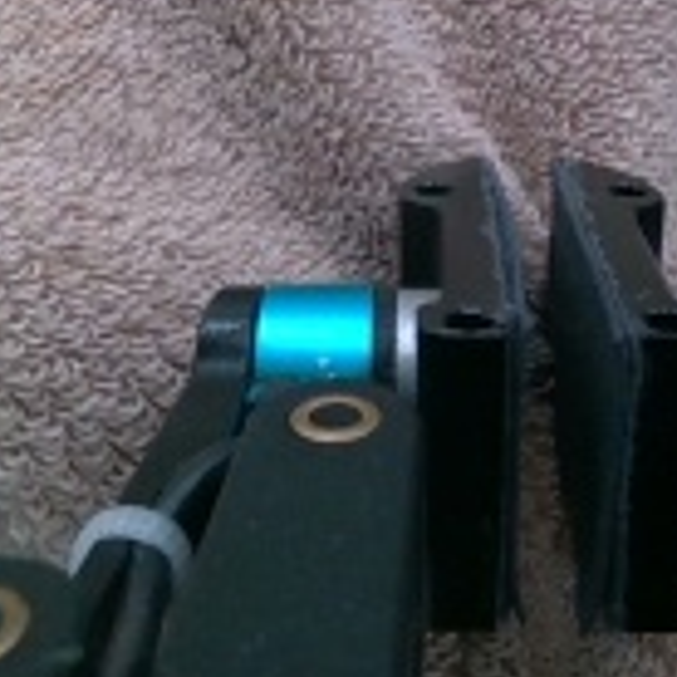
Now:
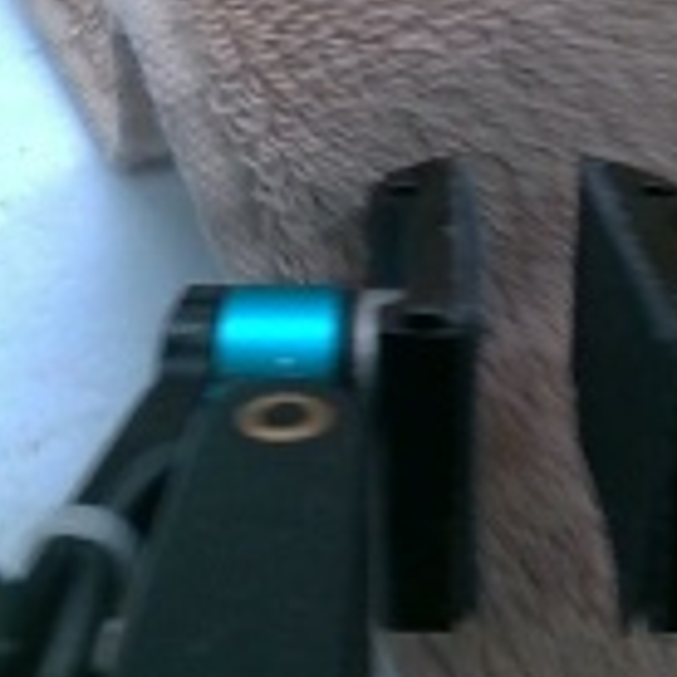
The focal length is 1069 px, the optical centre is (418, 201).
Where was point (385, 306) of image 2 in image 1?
on the gripper
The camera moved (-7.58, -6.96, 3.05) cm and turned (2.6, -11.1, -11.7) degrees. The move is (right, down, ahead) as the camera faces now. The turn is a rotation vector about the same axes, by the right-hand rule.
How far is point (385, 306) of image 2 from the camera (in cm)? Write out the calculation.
Same point in image 1: it moves with the camera, so can't triangulate
Depth by eye: about 8.0 cm
